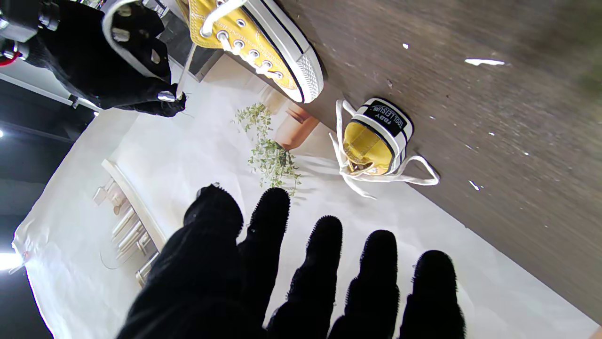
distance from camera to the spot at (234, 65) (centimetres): 74.0
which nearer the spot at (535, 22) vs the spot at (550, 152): spot at (535, 22)
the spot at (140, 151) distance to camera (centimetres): 79.6
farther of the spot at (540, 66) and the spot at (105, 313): spot at (105, 313)
